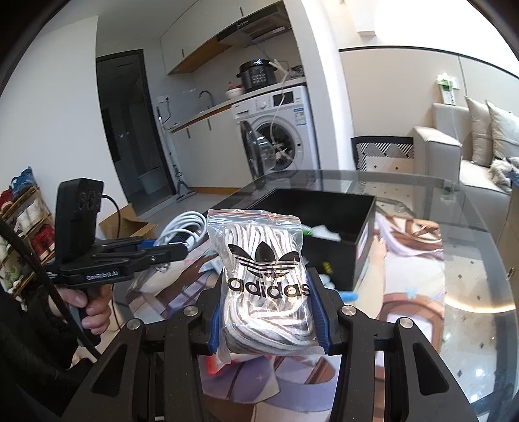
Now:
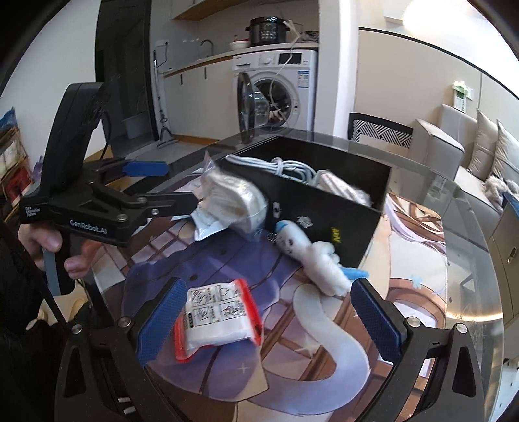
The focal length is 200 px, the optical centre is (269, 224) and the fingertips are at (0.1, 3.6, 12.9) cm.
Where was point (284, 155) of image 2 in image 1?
[284, 207]
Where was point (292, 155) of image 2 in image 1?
[291, 206]
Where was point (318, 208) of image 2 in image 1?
[311, 248]
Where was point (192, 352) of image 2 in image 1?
[219, 367]
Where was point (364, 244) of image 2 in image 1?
[350, 271]
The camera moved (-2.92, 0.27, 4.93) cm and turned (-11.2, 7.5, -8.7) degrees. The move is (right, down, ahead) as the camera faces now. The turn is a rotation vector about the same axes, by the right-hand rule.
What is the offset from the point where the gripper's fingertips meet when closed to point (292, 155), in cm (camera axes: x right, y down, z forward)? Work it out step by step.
Match in image 1: (291, 206)
Lens distortion: small
Without the rotation = (291, 206) rotated by (11.2, -7.5, 8.7) degrees = (271, 167)
Shift in x = 271 - 292 = -21 px
Pixels from centre = 271 - 269 = 2 px
Depth = (focal length * move right - pixels from centre * move ahead) / shift = (200 * (-2.92) - 2 * 4.93) / (-21) = (-584 - 9.86) / (-21) = -593.86 / (-21) = 28.3 cm
Right of the camera ≈ 3.4 cm
Down from the camera ≈ -10.2 cm
Offset = (right, down, depth) - fingertips = (3.4, -10.2, 28.3) - (0.1, 3.6, 12.9) = (3.3, -13.8, 15.4) cm
Between the fingers? no
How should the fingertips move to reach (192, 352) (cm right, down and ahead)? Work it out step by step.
Match in image 1: (219, 367)
Lens distortion: too large to triangulate
Estimated depth ≈ 11.1 cm
Right of the camera ≈ -5.4 cm
Down from the camera ≈ 8.9 cm
Offset = (right, down, depth) - fingertips = (-5.4, 8.9, 11.1) - (0.1, 3.6, 12.9) = (-5.5, 5.3, -1.8) cm
Between the fingers? no
